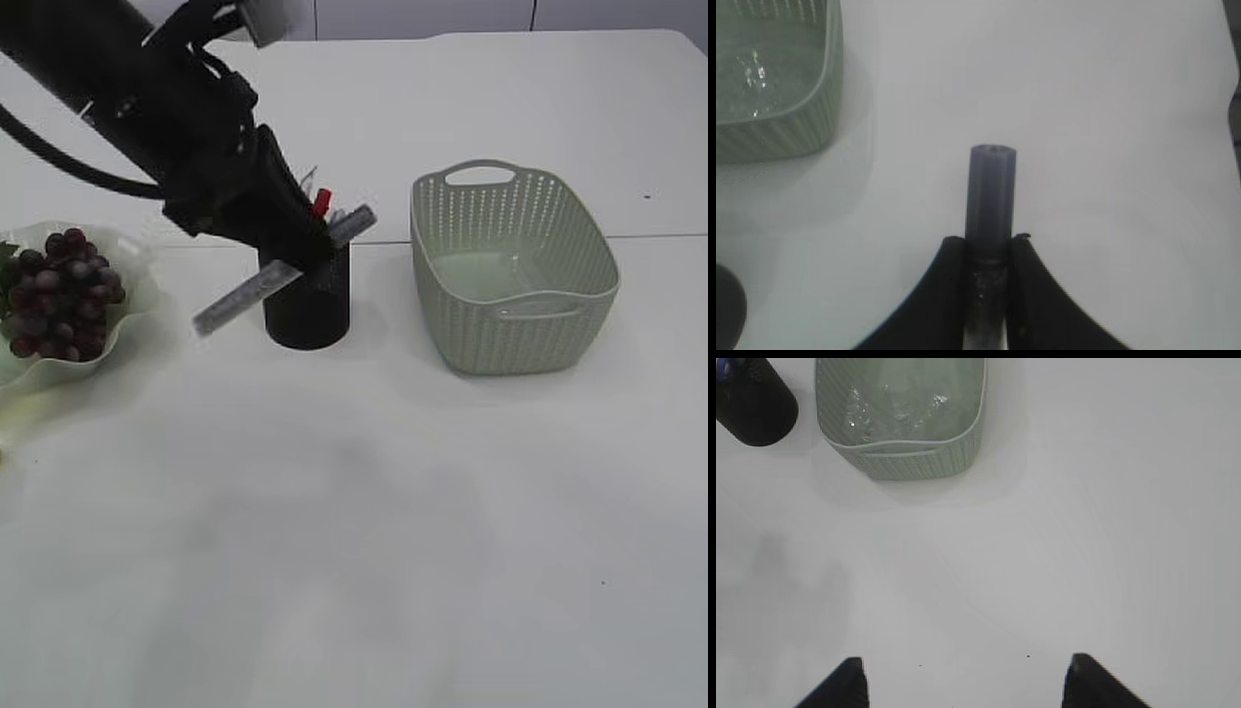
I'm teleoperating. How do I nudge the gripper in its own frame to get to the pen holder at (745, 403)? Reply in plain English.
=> 8.0 inches to the left, 1.1 inches up and 15.6 inches forward in the gripper frame.
